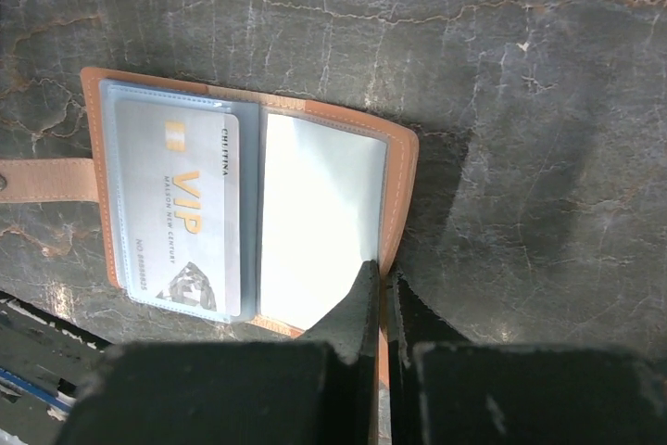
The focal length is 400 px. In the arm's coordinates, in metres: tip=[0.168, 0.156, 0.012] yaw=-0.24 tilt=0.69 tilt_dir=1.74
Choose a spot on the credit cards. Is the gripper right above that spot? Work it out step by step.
Credit cards: pixel (173, 212)
Spot straight below the gripper: (392, 260)
Offset right in the picture ≈ -0.091 m
Offset up in the picture ≈ 0.016 m
Picture right, in the arm's axes = (cos(yaw), sin(yaw)) = (cos(-0.24), sin(-0.24)) = (0.971, -0.238)
Picture up, in the arm's axes = (-sin(yaw), cos(yaw)) = (0.238, 0.971)
Move = offset right × picture right + offset up × picture up = -0.091 × (0.971, -0.238) + 0.016 × (0.238, 0.971) = (-0.085, 0.037) m
Goal = tip + move = (0.168, 0.156) + (-0.085, 0.037) = (0.083, 0.193) m
Length of the move = √((-0.085)² + 0.037²) = 0.093 m
Lined up (within 0.02 m)? 0.093 ≥ 0.02, so no
